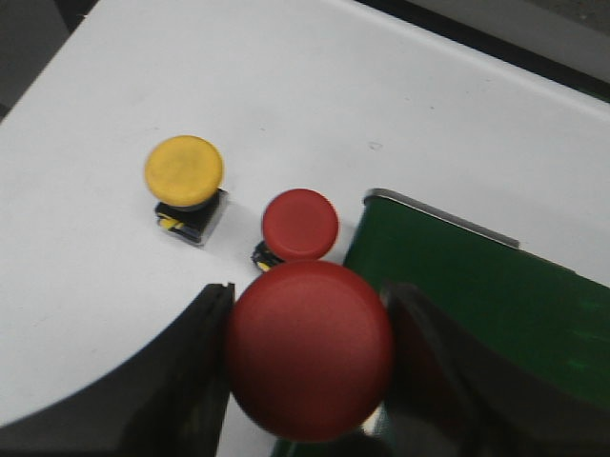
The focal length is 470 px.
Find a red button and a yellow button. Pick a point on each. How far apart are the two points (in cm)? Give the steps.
Red button: pixel (310, 347), depth ≈ 10.2 cm
Yellow button: pixel (183, 170), depth ≈ 23.1 cm
Difference in the image plane ≈ 7.8 cm
Depth difference = 23.1 − 10.2 = 12.9 cm
Distance = √(difference in the image plane² + depth difference²) = √(7.8² + 12.9²) = 15.1 cm
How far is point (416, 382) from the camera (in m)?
0.094
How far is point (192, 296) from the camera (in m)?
0.283
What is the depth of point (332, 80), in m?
0.350
